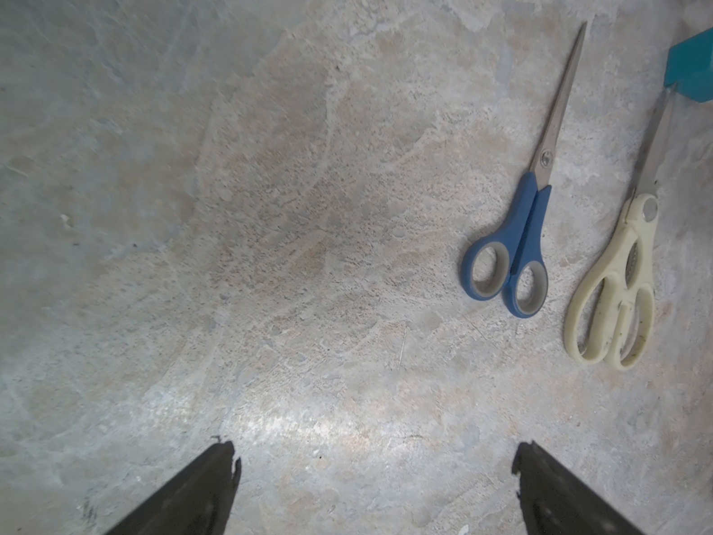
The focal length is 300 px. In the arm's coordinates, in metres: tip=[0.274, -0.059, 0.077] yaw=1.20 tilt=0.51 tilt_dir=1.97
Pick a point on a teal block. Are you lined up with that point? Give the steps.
Teal block: pixel (708, 68)
Where the gripper would land: (329, 371)
Gap right in the image ≈ 0.249 m
Gap up in the image ≈ 0.166 m
Image right, in the arm's axes = (cos(yaw), sin(yaw)) = (cos(1.20), sin(1.20)) = (0.362, 0.932)
Image up, in the arm's axes = (-sin(yaw), cos(yaw)) = (-0.932, 0.362)
Move = gap right * image right + gap up * image up = 0.249 * (0.362, 0.932) + 0.166 * (-0.932, 0.362) = (-0.065, 0.292) m
New position = tip + move = (0.274, -0.059) + (-0.065, 0.292) = (0.209, 0.233) m
Length of the move = sqrt((-0.065)^2 + 0.292^2) = 0.299 m
Lined up (within 0.02 m)? 0.299 >= 0.02, so no
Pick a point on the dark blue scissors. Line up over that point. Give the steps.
Dark blue scissors: pixel (513, 242)
Where the gripper would land: (329, 371)
Gap right in the image ≈ 0.108 m
Gap up in the image ≈ 0.061 m
Image right, in the arm's axes = (cos(yaw), sin(yaw)) = (cos(1.20), sin(1.20)) = (0.362, 0.932)
Image up, in the arm's axes = (-sin(yaw), cos(yaw)) = (-0.932, 0.362)
Move = gap right * image right + gap up * image up = 0.108 * (0.362, 0.932) + 0.061 * (-0.932, 0.362) = (-0.018, 0.123) m
New position = tip + move = (0.274, -0.059) + (-0.018, 0.123) = (0.256, 0.064) m
Length of the move = sqrt((-0.018)^2 + 0.123^2) = 0.124 m
Lined up before the move (within 0.02 m)? 0.124 >= 0.02, so no
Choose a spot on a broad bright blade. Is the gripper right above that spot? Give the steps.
Broad bright blade: pixel (546, 152)
Where the gripper would land: (329, 371)
Gap right in the image ≈ 0.133 m
Gap up in the image ≈ 0.112 m
Image right, in the arm's axes = (cos(yaw), sin(yaw)) = (cos(1.20), sin(1.20)) = (0.362, 0.932)
Image up, in the arm's axes = (-sin(yaw), cos(yaw)) = (-0.932, 0.362)
Move = gap right * image right + gap up * image up = 0.133 * (0.362, 0.932) + 0.112 * (-0.932, 0.362) = (-0.056, 0.165) m
New position = tip + move = (0.274, -0.059) + (-0.056, 0.165) = (0.218, 0.106) m
Length of the move = sqrt((-0.056)^2 + 0.165^2) = 0.174 m
Lined up (within 0.02 m)? 0.174 >= 0.02, so no
